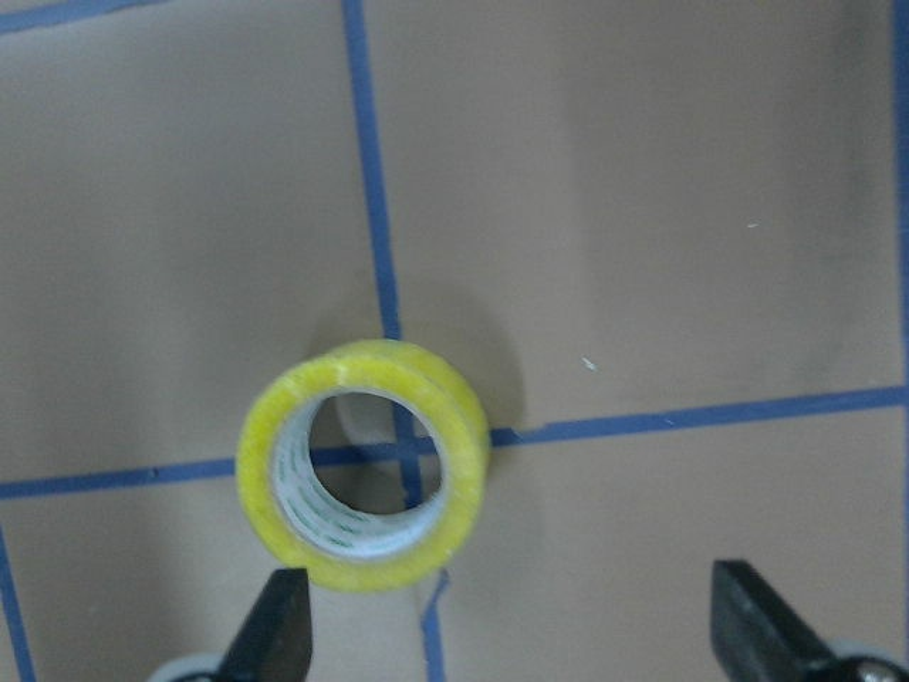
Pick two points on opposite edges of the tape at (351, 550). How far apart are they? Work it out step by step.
Physical size ≈ 11.1 cm
Opposite edges: (237, 465), (486, 465)
Apparent size = 486 − 237 = 249 px
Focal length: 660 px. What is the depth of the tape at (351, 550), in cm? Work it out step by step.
Depth = focal length × physical size ÷ apparent size = 660 × 11.1 ÷ 249 = 29.4 cm
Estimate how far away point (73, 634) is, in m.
0.371
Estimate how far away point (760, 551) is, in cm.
33.0
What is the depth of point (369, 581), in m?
0.300
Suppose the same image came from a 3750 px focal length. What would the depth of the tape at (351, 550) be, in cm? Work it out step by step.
Depth = focal length × physical size ÷ apparent size = 3750 × 11.1 ÷ 249 = 167.2 cm
